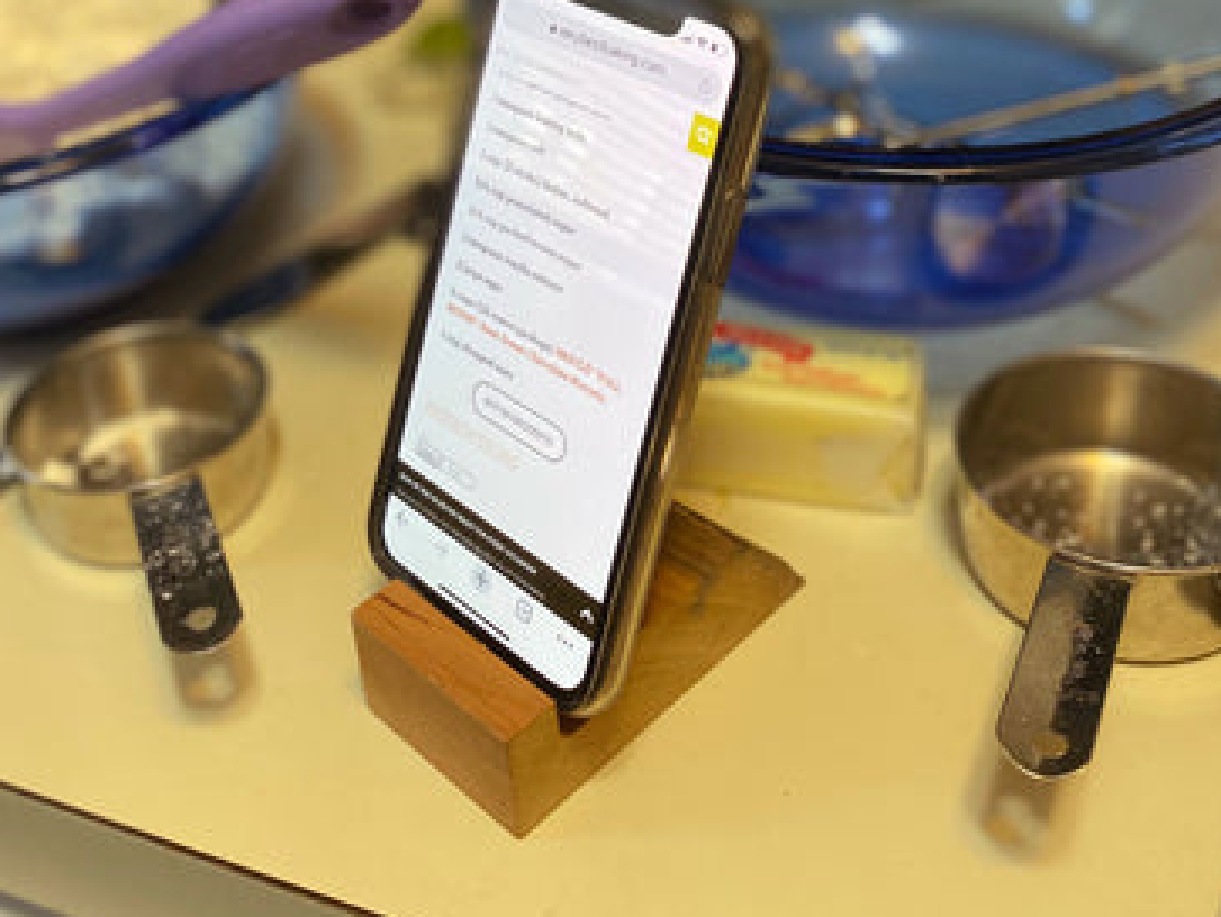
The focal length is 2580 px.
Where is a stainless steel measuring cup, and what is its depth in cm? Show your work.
Location: (1114, 527)
Opposite edges: (1030, 773), (1172, 362)
Size in the image = sqrt((1172 - 1030)^2 + (773 - 362)^2) = 435 px
True size: about 10.1 cm
Depth = focal length * true size / size in the image = 2580 * 10.1 / 435 = 59.9 cm
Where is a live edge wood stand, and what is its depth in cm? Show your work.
Location: (521, 716)
Opposite edges: (399, 733), (801, 581)
Size in the image = sqrt((801 - 399)^2 + (733 - 581)^2) = 430 px
True size: about 9.1 cm
Depth = focal length * true size / size in the image = 2580 * 9.1 / 430 = 54.6 cm
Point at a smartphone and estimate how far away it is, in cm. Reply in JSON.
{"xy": [571, 315], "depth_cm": 53.8}
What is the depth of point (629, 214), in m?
0.528
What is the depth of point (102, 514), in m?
0.607
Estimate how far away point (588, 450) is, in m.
0.532
